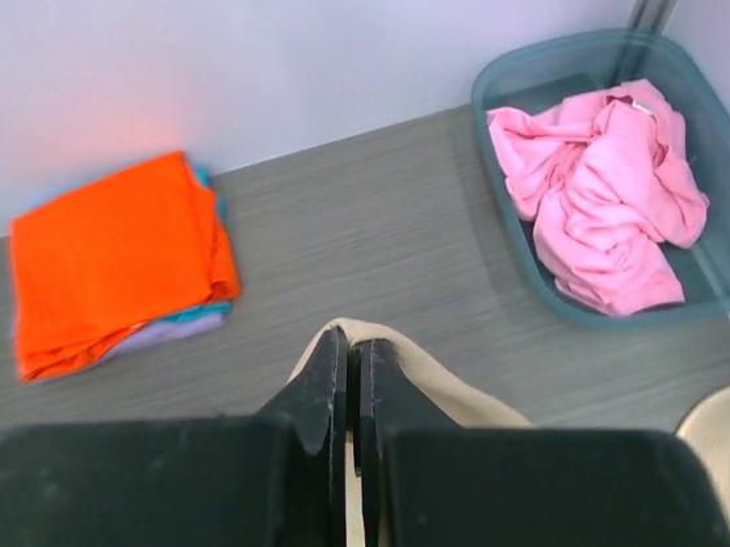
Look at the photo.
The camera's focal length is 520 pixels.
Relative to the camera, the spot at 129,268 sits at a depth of 0.584 metres.
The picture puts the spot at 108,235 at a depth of 0.599 metres.
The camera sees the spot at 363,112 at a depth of 0.651 metres.
